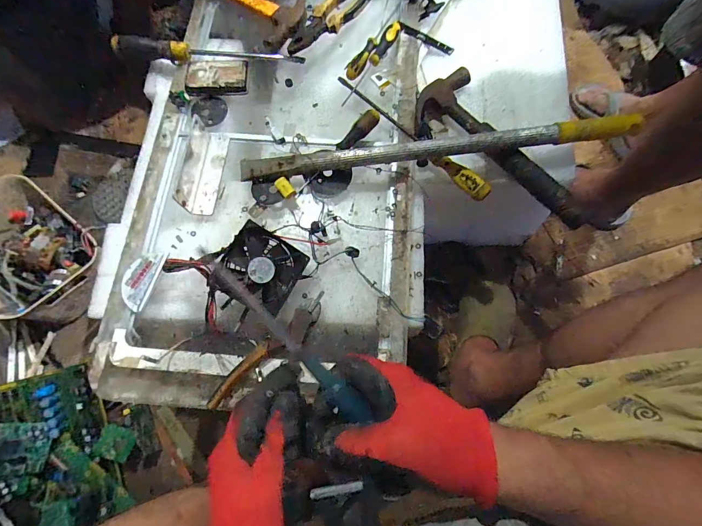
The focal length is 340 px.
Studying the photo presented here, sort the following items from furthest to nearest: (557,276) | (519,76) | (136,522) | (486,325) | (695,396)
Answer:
(557,276) → (486,325) → (519,76) → (136,522) → (695,396)

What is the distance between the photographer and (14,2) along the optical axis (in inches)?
30.66

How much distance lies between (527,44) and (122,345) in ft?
2.449

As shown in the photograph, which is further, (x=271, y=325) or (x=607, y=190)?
(x=607, y=190)

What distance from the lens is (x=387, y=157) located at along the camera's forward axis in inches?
18.84

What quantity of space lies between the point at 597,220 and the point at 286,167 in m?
0.693

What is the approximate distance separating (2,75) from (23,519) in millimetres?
995

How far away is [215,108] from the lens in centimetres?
54.6

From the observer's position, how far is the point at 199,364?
44.0 cm

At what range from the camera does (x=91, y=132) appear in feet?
2.967

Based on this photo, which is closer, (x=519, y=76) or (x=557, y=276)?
(x=519, y=76)

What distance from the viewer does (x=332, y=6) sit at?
580mm

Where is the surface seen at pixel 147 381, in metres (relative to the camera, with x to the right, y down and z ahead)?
(-0.258, 0.150, 0.443)

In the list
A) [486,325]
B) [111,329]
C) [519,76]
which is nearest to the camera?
[111,329]

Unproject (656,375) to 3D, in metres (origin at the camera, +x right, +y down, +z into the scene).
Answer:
(0.275, 0.101, 0.309)

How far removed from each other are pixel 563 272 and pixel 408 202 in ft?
1.507

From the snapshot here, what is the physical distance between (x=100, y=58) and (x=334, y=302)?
90.5cm

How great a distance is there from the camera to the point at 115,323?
462 mm

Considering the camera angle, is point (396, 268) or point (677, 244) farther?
point (677, 244)

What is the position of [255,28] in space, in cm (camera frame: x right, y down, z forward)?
(-16.2, -39.8, 57.9)

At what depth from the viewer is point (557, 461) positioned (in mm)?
238

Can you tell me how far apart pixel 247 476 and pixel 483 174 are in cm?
47.1

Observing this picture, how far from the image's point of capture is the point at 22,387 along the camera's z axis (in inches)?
26.64
